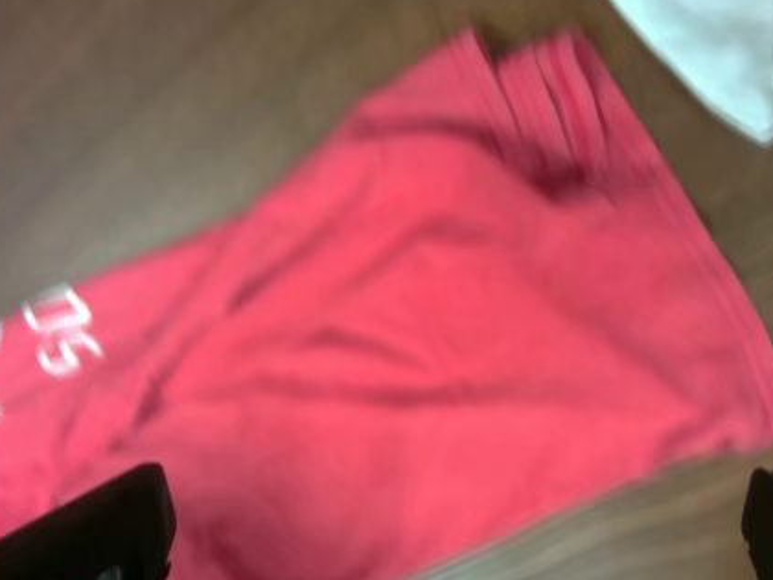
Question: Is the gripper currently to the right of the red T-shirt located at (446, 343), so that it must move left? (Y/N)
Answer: Y

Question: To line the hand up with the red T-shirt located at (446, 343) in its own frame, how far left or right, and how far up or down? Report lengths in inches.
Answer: 0.7 to the left, 4.6 down

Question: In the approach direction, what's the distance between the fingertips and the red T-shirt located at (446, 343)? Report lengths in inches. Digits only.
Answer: 9.6

